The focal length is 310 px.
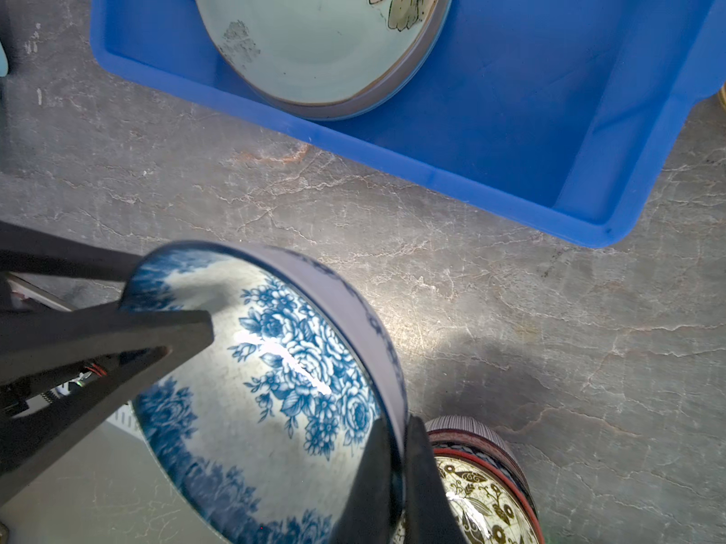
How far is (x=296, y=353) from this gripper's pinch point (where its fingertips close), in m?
0.07

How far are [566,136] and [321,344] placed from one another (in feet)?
0.76

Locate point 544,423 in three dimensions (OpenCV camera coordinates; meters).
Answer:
(0.171, 0.133, 0.274)

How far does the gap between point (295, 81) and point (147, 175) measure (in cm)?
22.3

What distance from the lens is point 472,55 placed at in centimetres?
23.0

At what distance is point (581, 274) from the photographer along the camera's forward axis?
0.24 meters

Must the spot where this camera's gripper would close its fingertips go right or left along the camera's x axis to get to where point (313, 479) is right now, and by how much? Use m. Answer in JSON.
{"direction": "left", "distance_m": 0.030}

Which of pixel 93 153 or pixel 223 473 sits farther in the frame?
pixel 93 153

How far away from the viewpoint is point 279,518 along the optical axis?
0.13 meters

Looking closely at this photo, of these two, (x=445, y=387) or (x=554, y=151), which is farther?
(x=445, y=387)

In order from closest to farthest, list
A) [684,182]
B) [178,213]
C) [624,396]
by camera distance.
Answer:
[684,182] < [624,396] < [178,213]

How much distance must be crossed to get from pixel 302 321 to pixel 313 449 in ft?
0.18

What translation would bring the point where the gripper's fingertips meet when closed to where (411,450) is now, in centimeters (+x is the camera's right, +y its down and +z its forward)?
(0.3, -0.6, -2.0)

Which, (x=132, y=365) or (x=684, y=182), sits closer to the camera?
(x=132, y=365)

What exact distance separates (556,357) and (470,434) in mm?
103

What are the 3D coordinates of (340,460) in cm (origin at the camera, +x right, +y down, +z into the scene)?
(-0.9, 7.7, 13.7)

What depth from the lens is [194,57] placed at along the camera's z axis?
27.9 cm

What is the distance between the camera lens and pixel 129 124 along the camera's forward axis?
1.176ft

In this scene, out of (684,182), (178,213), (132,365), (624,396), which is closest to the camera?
(132,365)

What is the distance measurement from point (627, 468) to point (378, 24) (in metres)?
0.41

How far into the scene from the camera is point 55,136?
0.40 meters

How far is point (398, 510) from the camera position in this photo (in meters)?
0.06

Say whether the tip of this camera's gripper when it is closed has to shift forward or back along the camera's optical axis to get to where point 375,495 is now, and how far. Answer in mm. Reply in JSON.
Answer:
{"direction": "back", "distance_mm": 30}

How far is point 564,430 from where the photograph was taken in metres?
0.27

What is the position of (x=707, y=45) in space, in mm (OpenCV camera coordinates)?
(156, -96, 119)

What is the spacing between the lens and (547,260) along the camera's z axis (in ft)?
0.81

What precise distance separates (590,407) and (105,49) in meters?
0.46
